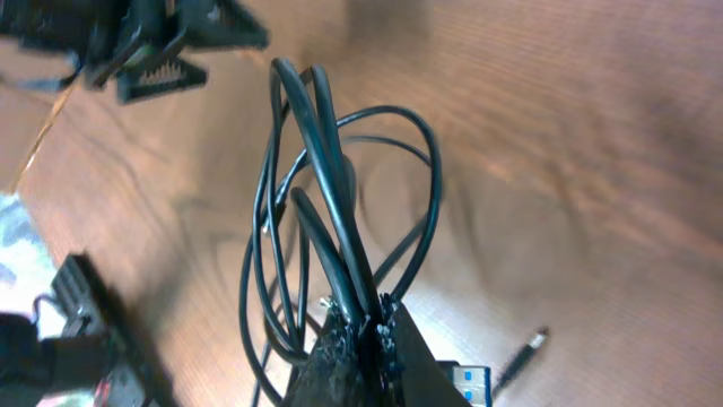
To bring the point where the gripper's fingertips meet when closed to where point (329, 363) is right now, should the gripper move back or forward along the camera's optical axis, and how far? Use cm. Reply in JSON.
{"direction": "back", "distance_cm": 2.6}

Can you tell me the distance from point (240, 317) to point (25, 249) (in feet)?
2.454

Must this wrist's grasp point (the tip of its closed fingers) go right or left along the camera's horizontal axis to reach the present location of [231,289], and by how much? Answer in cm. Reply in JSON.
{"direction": "left", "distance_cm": 14.3}

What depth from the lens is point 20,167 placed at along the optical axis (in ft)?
2.524

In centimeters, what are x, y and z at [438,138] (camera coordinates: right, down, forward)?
(7.5, -5.9, 34.0)

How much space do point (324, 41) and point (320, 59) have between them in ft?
0.082

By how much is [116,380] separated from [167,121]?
356 mm

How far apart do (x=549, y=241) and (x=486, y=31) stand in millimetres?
205

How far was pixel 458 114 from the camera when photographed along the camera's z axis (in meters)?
0.336

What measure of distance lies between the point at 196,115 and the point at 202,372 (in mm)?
341

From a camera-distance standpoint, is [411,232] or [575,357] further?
[411,232]

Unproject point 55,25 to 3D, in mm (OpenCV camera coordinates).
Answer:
(-178, -104, 214)

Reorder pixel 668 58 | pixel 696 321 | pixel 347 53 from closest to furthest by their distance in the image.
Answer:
pixel 696 321, pixel 668 58, pixel 347 53

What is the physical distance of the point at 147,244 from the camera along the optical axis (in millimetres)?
502

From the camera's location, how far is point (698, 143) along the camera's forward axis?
0.248 meters

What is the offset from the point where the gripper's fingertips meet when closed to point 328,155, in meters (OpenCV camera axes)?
(-0.008, -0.047, 0.006)

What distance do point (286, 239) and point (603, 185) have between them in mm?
291

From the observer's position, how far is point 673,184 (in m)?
0.248

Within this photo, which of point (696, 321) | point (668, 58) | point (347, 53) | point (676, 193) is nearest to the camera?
point (696, 321)

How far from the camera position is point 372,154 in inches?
14.55

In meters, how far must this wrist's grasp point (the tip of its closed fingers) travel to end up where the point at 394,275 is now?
0.236

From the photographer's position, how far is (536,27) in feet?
1.059

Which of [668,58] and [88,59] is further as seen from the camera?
[668,58]

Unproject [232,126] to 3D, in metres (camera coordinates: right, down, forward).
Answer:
(-0.166, -0.100, 0.482)

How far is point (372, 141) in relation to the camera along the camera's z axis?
1.224 ft

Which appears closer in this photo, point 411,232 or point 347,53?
point 411,232

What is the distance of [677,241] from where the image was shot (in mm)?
240
